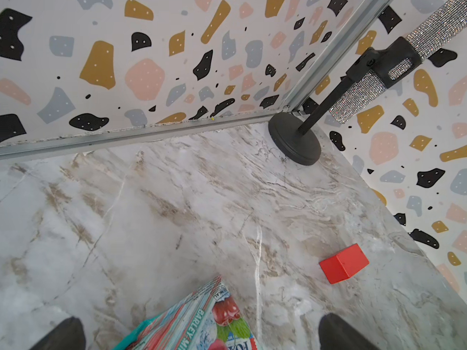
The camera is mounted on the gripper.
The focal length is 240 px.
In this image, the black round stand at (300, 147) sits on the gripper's right.
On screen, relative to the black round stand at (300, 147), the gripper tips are lower.
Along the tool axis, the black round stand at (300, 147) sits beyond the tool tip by 343mm.
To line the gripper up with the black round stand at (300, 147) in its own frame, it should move 171mm right and 40mm down.
